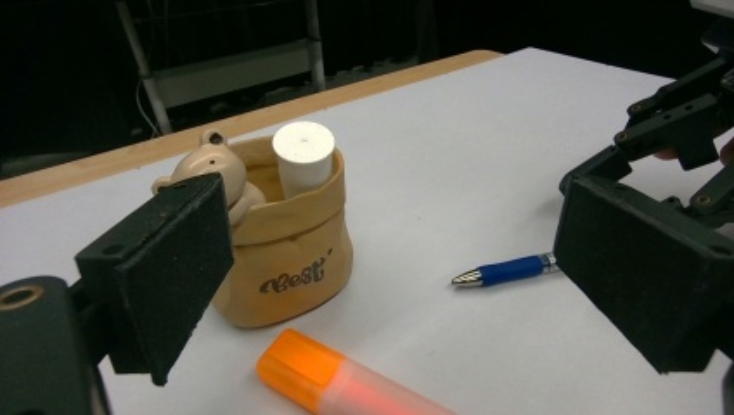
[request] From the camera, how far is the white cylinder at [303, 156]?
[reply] about 15.7 cm
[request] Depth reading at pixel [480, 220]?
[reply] about 26.9 cm
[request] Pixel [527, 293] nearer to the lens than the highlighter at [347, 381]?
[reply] no
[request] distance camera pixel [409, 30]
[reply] about 261.9 cm
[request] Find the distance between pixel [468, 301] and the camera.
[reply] about 21.2 cm
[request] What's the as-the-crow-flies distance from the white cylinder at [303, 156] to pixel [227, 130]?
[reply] about 31.4 cm
